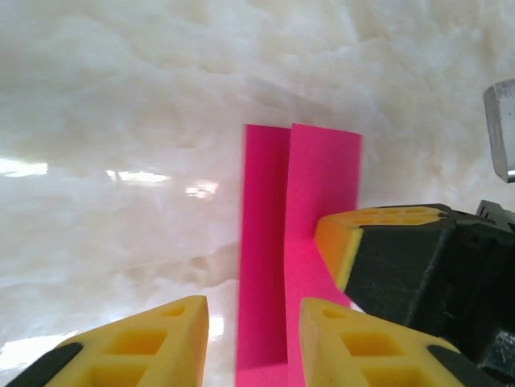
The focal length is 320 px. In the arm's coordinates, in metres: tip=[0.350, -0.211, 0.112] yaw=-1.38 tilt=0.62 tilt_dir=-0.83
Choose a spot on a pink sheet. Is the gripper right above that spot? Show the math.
Pink sheet: at (302, 168)
Where the gripper would land: (163, 235)
Offset right in the picture: about 0.078 m
Offset up in the picture: about 0.036 m
Picture right, in the arm's axes = (cos(yaw), sin(yaw)) = (cos(-1.38), sin(-1.38)) = (0.190, -0.982)
Picture up, in the arm's axes = (-sin(yaw), cos(yaw)) = (0.982, 0.190)
Move = offset right * picture right + offset up * picture up = 0.078 * (0.190, -0.982) + 0.036 * (0.982, 0.190) = (0.050, -0.070) m
Target = tip + move = (0.350, -0.211) + (0.050, -0.070) = (0.400, -0.281) m
Distance to move = sqrt(0.050^2 + (-0.070)^2) = 0.086 m
Lined up (within 0.02 m)? 0.086 >= 0.02, so no
